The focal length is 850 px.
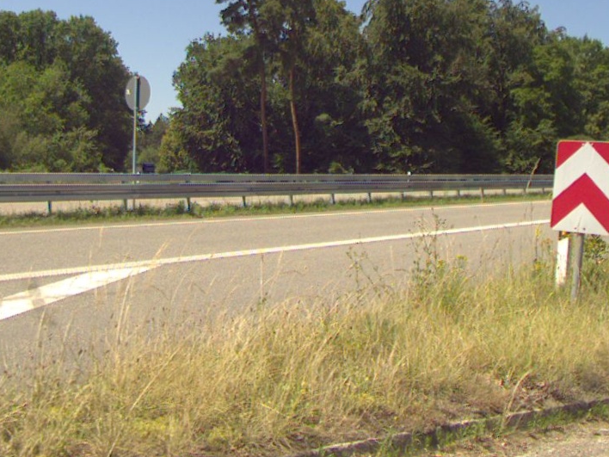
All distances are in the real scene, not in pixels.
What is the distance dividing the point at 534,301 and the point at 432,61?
2786 inches

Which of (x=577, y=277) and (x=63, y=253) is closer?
(x=577, y=277)

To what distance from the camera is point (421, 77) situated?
76.0 meters

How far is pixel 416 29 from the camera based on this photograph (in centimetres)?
7621

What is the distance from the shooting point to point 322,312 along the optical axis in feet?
17.8

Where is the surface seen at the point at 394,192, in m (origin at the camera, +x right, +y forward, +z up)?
(2.60, 25.99, 1.06)

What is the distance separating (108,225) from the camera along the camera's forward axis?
13572 millimetres

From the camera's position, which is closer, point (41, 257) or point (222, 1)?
point (41, 257)

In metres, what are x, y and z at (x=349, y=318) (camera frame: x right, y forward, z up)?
(0.27, 5.69, -0.56)

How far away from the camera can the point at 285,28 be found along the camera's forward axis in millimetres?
76315

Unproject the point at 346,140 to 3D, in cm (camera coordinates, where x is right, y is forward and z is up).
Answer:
(364, 7953, 786)

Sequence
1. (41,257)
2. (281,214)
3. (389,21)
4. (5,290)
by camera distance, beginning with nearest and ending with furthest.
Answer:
(5,290), (41,257), (281,214), (389,21)

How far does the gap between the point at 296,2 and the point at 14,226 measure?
64.5 m

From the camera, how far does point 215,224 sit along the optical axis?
1454cm

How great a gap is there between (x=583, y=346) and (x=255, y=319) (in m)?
2.06

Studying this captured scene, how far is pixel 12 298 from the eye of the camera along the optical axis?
7.23m

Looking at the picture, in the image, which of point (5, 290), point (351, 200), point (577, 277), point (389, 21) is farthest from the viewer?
point (389, 21)

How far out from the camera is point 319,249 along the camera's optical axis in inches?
467

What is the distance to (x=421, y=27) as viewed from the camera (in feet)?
250

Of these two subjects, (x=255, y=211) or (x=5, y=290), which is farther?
(x=255, y=211)

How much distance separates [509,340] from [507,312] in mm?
527

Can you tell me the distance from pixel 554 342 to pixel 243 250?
6181mm

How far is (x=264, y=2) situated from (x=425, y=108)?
17093mm
